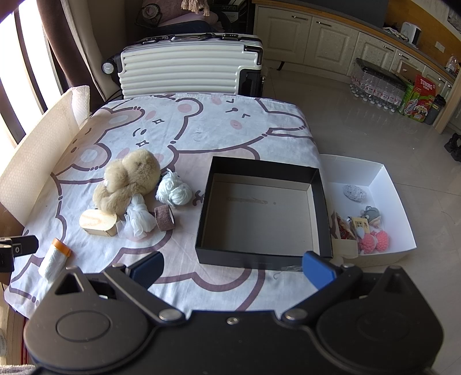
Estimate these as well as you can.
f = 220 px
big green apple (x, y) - Not in frame
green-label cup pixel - Not in frame
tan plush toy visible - Yes
